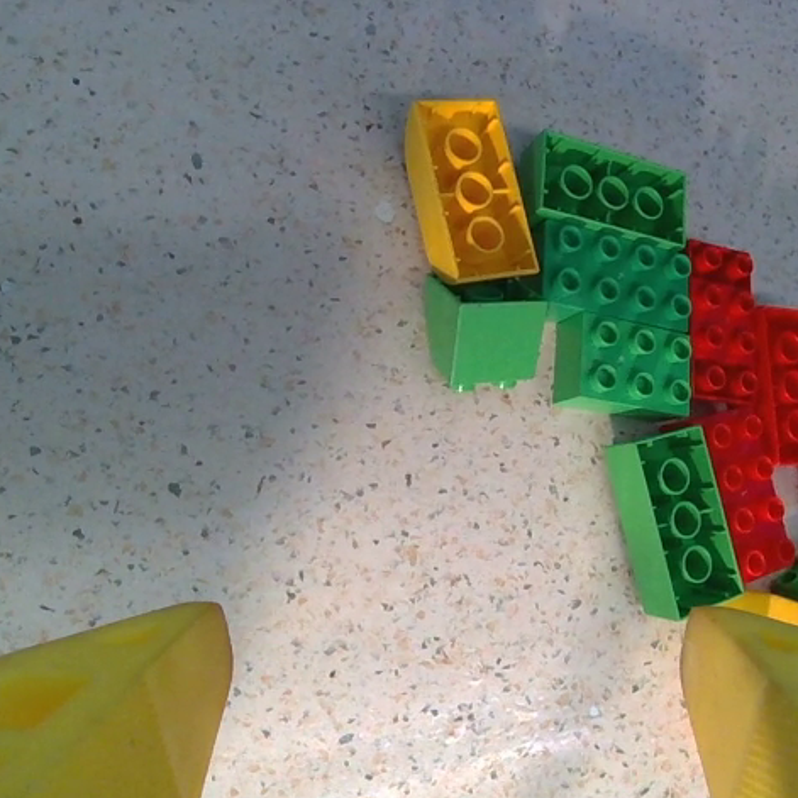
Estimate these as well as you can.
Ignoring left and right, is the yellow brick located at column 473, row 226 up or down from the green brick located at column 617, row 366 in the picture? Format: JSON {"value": "up"}
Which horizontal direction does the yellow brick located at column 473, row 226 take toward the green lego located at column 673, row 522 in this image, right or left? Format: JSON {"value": "right"}
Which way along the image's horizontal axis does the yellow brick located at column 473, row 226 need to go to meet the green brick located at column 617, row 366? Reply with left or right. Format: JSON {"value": "right"}
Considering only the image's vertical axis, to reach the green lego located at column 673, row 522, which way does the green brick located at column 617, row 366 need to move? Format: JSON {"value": "down"}
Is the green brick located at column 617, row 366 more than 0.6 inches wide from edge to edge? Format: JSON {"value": true}
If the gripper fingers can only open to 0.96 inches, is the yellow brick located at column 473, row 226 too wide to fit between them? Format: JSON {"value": true}
